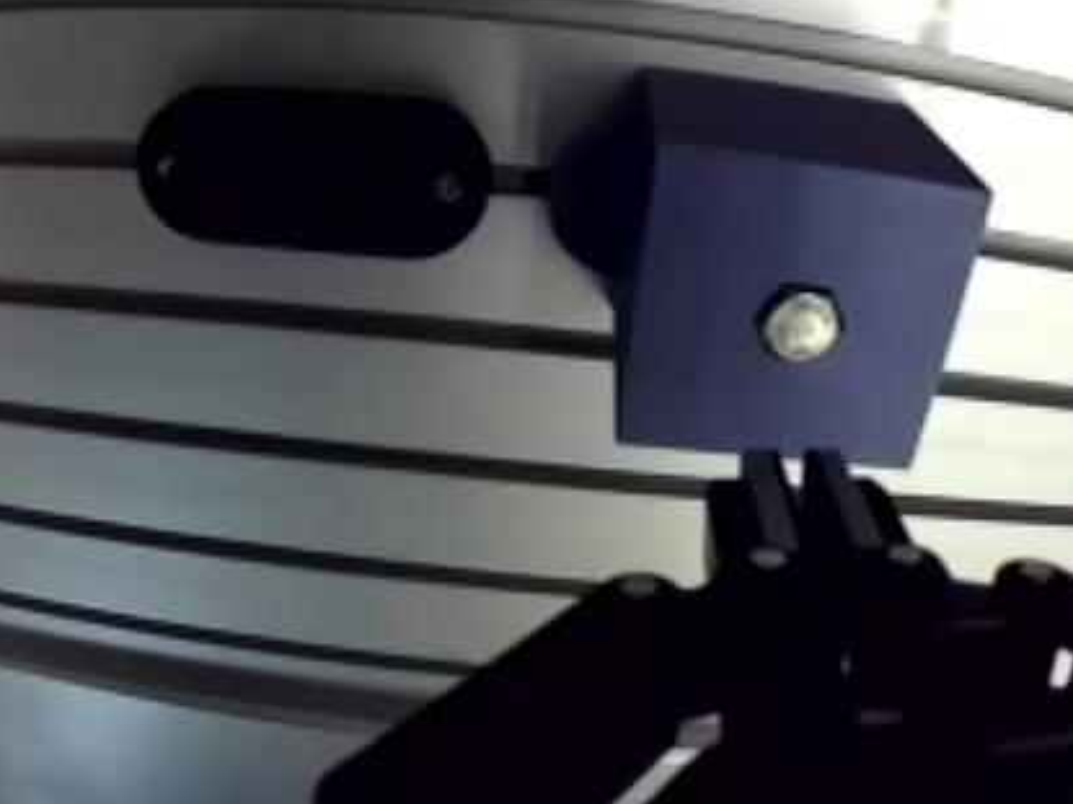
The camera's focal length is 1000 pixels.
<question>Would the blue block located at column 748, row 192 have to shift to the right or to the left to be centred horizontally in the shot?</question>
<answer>left</answer>
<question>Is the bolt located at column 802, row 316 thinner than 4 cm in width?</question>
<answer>yes</answer>
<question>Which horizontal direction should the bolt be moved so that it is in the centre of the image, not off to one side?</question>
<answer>left</answer>
